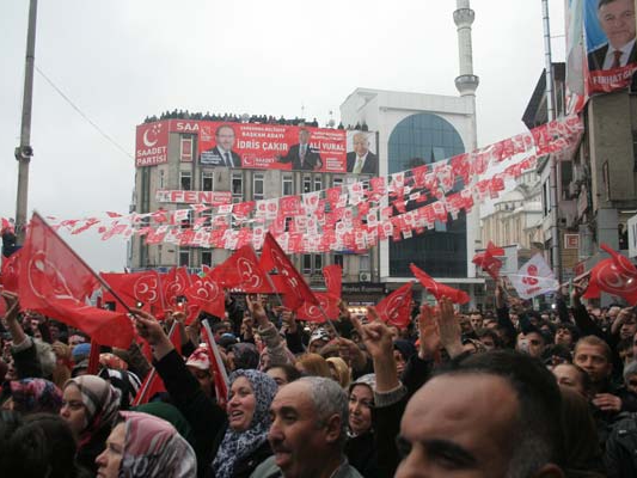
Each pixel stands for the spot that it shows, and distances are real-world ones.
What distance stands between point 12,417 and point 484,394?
1896mm

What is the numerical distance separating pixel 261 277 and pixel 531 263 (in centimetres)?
773

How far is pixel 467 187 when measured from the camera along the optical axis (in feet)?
56.1

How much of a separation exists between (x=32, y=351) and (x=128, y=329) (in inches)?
42.4

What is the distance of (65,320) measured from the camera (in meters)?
4.89

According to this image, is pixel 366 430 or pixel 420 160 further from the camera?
pixel 420 160

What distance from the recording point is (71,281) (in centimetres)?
505

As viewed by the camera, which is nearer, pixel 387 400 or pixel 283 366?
pixel 387 400

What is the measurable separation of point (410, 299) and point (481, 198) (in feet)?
21.6

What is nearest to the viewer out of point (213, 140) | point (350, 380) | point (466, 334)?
point (350, 380)

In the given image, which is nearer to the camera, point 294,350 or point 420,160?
point 294,350

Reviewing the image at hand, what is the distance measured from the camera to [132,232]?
63.0 feet

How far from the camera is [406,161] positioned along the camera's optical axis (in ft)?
175

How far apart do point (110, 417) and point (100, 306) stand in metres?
7.98

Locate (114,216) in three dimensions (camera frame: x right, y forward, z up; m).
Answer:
(-6.02, 18.82, 0.65)

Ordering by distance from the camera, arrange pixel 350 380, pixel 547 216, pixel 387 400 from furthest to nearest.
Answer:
pixel 547 216 → pixel 350 380 → pixel 387 400

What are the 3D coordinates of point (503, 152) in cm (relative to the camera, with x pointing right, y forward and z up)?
(443, 1532, 207)

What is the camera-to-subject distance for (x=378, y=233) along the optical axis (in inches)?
844

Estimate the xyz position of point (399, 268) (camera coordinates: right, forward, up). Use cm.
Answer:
(667, 5259, -240)

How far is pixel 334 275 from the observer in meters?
11.9

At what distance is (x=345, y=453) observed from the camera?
3.76m

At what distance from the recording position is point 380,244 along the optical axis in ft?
170

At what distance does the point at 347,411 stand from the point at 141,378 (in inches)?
151
